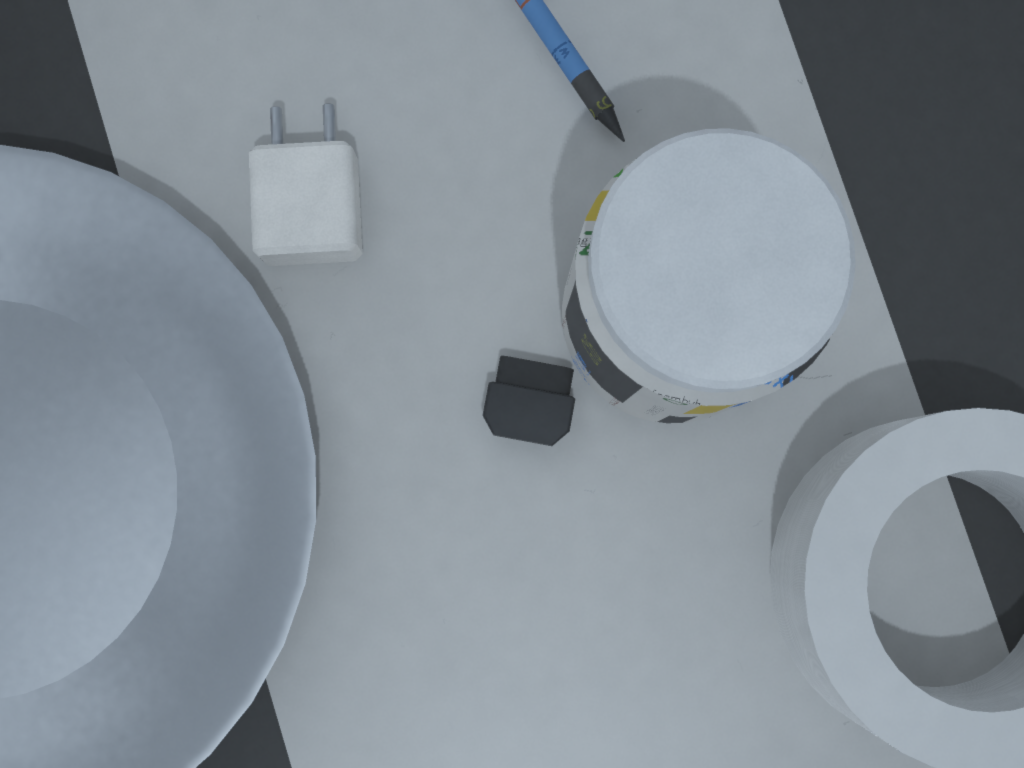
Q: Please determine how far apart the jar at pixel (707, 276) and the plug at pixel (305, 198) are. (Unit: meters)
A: I'd say 0.156 meters.
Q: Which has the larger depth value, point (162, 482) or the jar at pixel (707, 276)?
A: Point (162, 482), I'd say.
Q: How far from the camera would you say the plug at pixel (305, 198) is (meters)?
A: Roughly 0.400 meters.
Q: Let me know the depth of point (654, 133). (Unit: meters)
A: It's roughly 0.427 meters from the lens.
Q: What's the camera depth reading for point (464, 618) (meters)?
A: Maybe 0.409 meters.
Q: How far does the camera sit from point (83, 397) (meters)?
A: Close to 0.412 meters.
